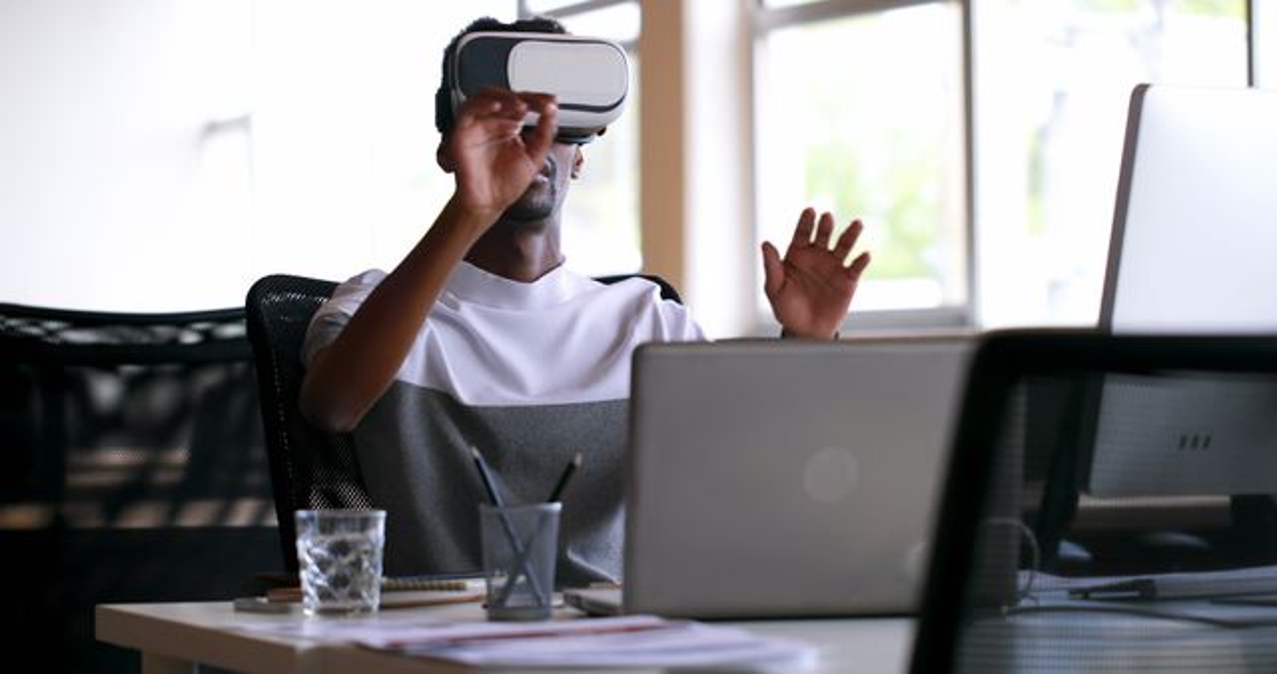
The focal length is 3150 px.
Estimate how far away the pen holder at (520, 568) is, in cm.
277.1
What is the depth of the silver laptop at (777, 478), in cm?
268.5
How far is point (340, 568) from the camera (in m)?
2.868
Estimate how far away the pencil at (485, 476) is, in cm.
280.6
